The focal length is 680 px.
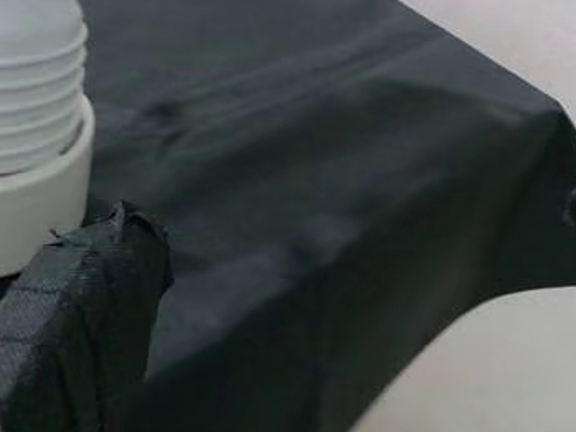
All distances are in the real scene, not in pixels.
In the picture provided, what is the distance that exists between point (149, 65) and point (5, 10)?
0.12 meters

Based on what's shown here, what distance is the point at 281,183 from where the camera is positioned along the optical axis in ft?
0.81

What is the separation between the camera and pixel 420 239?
269mm

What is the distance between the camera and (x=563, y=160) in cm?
33.8

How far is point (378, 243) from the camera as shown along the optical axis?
0.813 feet

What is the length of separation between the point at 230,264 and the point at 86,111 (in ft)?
0.21

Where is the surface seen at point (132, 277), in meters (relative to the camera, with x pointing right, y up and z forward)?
(-0.020, -0.008, 0.091)

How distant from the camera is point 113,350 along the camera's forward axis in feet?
0.28

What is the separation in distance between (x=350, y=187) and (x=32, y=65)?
0.13m

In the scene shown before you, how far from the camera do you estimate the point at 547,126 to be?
1.058ft

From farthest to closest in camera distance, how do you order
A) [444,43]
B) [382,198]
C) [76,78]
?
1. [444,43]
2. [382,198]
3. [76,78]

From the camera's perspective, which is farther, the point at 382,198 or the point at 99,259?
the point at 382,198

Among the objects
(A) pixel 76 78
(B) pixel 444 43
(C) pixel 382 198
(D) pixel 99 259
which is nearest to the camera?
(D) pixel 99 259

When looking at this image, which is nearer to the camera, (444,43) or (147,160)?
(147,160)

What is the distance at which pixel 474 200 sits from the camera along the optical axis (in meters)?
0.29

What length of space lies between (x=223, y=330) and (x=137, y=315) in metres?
0.11

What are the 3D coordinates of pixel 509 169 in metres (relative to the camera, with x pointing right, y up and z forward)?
(0.104, 0.022, 0.308)

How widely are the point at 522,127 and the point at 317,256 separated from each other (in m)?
0.14

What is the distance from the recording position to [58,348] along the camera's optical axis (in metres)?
0.07

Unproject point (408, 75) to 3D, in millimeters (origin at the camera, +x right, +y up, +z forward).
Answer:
(59, 69, 323)

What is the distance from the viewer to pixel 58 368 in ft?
0.24

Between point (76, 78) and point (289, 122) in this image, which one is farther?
point (289, 122)

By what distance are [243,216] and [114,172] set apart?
4.6 centimetres
